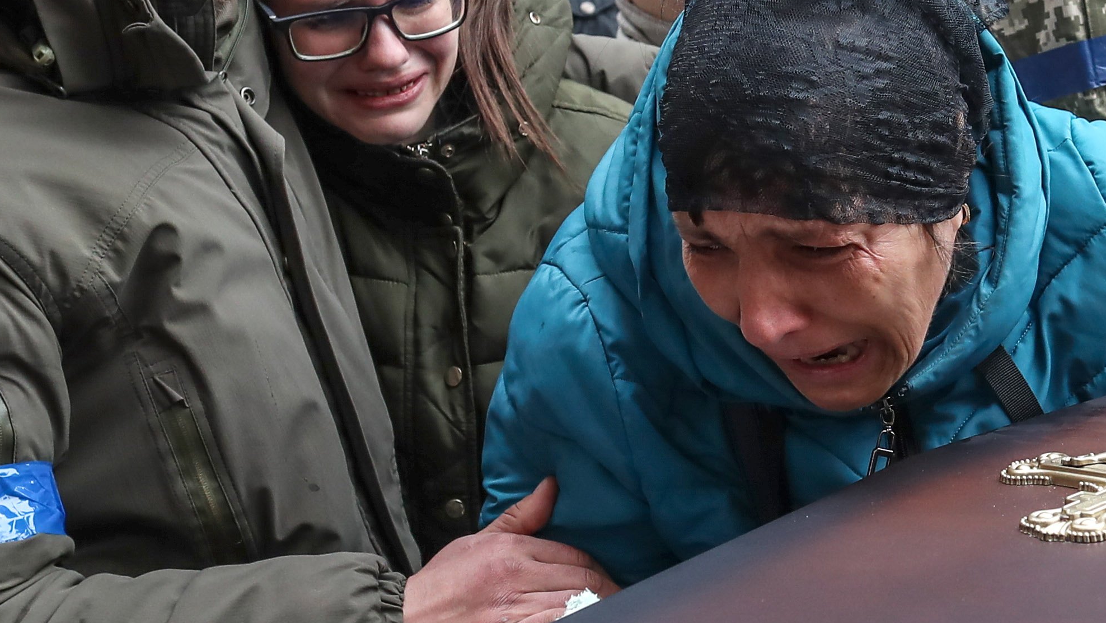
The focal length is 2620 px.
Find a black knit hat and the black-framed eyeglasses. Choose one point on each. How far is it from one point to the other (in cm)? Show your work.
Black knit hat: pixel (833, 58), depth ≈ 157.2 cm
Black-framed eyeglasses: pixel (359, 21), depth ≈ 203.0 cm
Difference across the image ≈ 38.2 cm
Depth difference = 203.0 - 157.2 = 45.8 cm
Distance = sqrt(difference across the image^2 + depth difference^2) = sqrt(38.2^2 + 45.8^2) = 59.6 cm
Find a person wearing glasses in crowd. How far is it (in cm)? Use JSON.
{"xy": [423, 101], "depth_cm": 206.1}
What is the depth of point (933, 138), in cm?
159.3
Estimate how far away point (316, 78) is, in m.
2.04
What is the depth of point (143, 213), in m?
1.73
